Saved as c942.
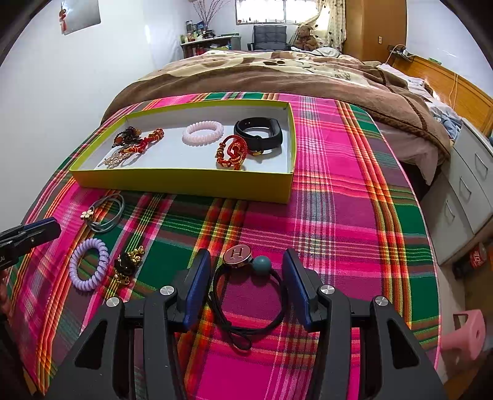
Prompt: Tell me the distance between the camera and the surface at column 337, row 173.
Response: ~17.5 centimeters.

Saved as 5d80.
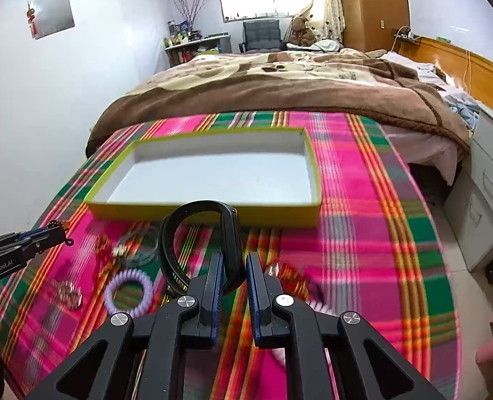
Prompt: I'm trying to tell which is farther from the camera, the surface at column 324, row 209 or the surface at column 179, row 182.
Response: The surface at column 179, row 182.

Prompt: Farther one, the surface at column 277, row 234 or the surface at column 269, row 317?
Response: The surface at column 277, row 234.

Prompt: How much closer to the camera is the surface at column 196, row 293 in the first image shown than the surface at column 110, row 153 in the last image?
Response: 30.0 centimeters.

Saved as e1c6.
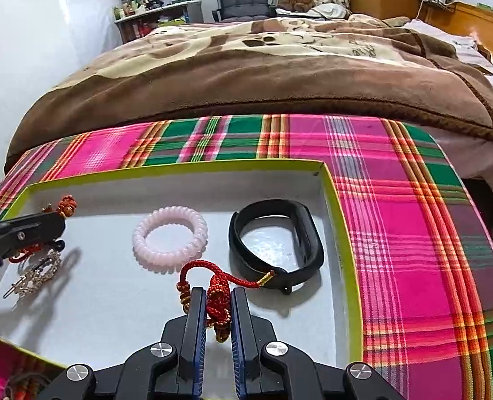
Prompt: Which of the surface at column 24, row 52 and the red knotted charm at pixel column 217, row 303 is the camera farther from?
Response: The surface at column 24, row 52.

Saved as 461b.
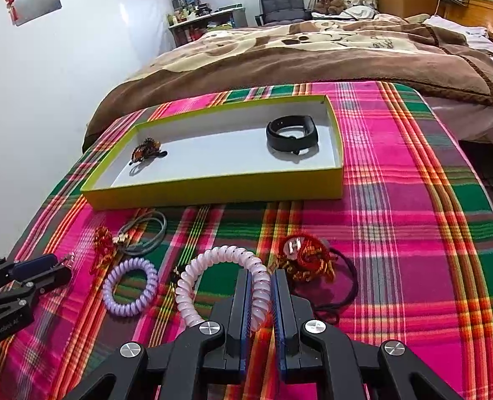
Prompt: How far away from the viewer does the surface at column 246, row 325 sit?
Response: ~8.0 centimeters.

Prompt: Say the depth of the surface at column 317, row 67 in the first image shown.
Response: ~77.3 centimeters.

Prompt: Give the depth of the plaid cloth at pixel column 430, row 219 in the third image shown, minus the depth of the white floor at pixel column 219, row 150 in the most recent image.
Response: -11.7 centimeters.

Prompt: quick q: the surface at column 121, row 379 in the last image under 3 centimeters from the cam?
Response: Nope.

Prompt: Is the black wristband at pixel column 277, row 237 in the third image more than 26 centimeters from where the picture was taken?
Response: Nope.

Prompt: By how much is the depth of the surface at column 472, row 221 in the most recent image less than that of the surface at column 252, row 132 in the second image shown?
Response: 15.1 centimeters.

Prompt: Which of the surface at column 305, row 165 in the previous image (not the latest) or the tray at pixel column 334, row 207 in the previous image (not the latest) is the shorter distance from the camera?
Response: The tray at pixel column 334, row 207 in the previous image (not the latest).

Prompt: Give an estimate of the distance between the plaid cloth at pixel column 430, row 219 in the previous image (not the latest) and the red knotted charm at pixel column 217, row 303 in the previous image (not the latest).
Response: ~17.7 centimeters.

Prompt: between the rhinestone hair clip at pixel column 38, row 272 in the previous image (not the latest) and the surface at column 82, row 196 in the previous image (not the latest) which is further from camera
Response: The surface at column 82, row 196 in the previous image (not the latest).

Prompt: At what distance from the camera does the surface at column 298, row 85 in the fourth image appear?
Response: ~40.5 centimeters.

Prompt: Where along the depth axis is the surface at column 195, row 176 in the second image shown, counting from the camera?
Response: ~28.1 centimeters.

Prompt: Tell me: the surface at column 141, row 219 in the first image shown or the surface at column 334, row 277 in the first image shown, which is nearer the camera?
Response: The surface at column 334, row 277 in the first image shown.

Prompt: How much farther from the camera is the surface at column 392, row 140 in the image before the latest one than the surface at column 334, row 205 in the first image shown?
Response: 11.1 centimeters.

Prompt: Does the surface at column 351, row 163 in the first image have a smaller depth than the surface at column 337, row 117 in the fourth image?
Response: Yep.

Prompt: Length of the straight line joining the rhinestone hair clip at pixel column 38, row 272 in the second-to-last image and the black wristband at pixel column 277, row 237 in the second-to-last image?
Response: ~18.9 centimeters.

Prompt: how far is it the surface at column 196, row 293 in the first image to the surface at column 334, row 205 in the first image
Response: ~12.7 centimeters.

